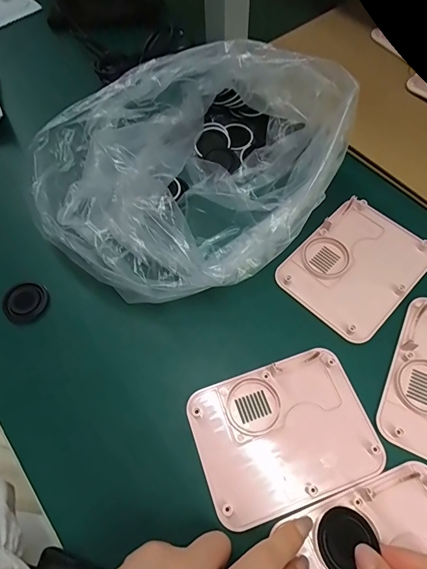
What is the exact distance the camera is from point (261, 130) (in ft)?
1.34

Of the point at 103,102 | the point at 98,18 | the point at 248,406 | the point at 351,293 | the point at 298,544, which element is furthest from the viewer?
the point at 98,18

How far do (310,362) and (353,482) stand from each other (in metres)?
0.09

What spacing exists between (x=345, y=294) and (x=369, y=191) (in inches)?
4.25

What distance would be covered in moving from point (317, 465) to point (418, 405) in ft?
0.30

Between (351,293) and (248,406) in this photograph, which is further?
(351,293)

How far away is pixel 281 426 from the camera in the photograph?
0.28 m

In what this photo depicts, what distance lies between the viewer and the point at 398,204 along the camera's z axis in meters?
0.36

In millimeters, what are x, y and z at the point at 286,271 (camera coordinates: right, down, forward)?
(65, -11, 336)

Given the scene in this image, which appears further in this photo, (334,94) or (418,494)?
(334,94)

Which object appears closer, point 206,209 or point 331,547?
point 331,547

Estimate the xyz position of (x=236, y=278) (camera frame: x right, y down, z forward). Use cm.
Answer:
(1.9, -0.4, 30.5)

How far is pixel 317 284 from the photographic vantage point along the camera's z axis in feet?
1.09

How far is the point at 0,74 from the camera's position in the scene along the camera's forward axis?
0.49 meters

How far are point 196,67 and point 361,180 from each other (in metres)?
0.19

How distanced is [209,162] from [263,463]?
28.1 cm

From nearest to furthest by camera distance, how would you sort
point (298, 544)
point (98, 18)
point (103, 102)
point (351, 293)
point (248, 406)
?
point (298, 544)
point (248, 406)
point (351, 293)
point (103, 102)
point (98, 18)

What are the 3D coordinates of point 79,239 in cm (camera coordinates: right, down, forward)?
(-12.0, -4.0, 33.8)

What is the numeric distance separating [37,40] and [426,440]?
709 mm

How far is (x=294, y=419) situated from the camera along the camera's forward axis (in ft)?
0.93

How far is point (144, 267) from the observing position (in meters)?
0.30

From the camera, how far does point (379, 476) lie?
0.860ft

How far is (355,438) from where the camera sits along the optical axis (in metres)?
0.28
